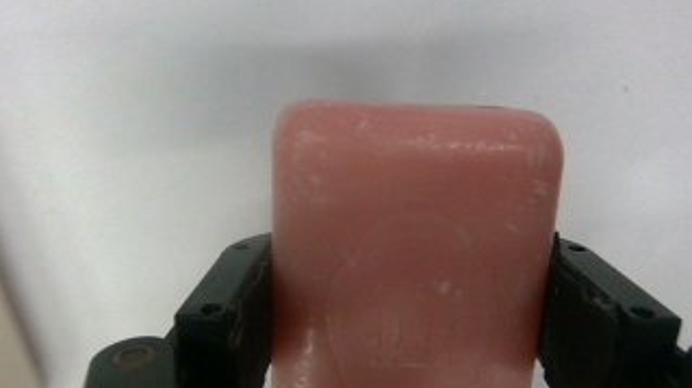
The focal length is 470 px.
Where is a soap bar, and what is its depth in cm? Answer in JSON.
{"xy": [417, 185], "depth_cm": 7.6}
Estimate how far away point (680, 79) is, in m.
0.156
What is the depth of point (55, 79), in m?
0.151
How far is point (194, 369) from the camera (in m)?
0.069
